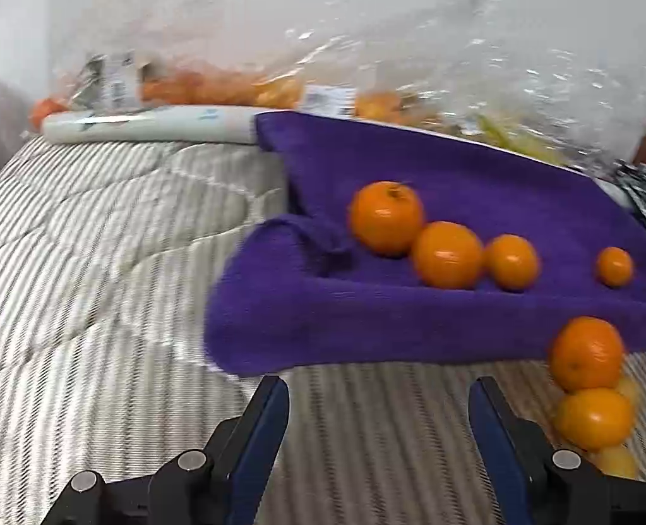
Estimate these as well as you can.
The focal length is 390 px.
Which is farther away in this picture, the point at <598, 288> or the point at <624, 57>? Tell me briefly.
The point at <624, 57>, by depth.

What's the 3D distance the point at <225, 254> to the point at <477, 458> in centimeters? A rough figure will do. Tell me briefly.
Looks like 17 centimetres.

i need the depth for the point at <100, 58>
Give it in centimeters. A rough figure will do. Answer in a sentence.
The point at <100, 58> sits about 27 centimetres away.

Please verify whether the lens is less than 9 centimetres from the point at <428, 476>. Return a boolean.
false

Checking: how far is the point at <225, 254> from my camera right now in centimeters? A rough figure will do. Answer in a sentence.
It's about 22 centimetres away.

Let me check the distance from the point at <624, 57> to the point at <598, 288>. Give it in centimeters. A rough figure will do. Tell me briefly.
roughly 52 centimetres

